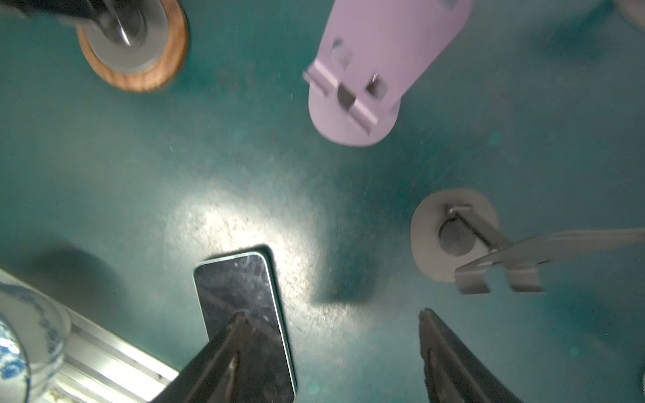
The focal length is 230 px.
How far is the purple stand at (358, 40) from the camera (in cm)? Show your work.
Physical size: about 6.0 cm
Opposite edges: (328, 19), (415, 81)
Size in the image = sqrt((415 - 328)^2 + (81 - 19)^2) = 107 px
Depth = focal length * physical size / size in the image = 230 * 6.0 / 107 = 12.9 cm
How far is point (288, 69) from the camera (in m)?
0.21
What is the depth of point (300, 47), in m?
0.21
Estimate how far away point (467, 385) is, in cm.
5.7
